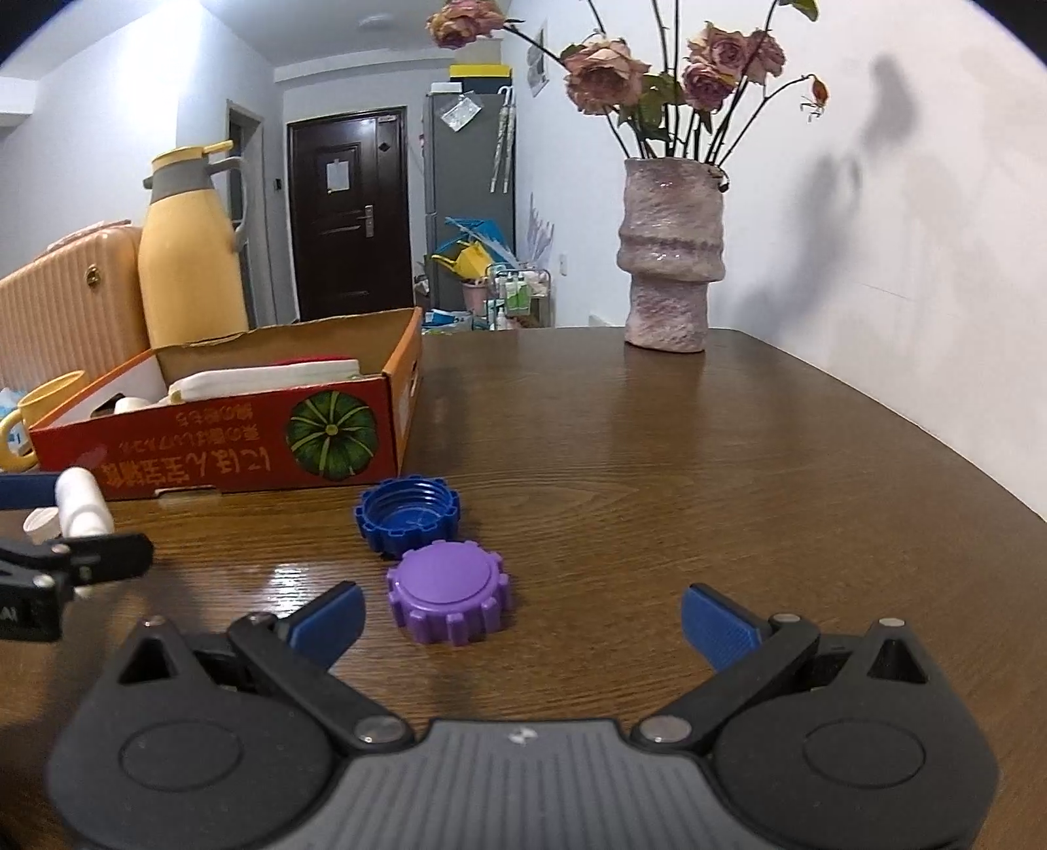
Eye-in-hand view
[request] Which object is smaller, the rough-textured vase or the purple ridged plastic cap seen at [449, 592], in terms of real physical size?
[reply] The purple ridged plastic cap
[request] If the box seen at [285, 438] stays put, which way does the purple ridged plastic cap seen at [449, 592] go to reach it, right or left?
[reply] Left
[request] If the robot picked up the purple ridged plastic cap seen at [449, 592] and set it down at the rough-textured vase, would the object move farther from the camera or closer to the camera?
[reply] Farther
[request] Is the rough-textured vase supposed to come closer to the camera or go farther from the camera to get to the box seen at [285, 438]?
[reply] Closer
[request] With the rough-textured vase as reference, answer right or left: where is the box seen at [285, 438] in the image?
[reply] Left
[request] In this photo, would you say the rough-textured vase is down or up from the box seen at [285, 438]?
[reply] Up
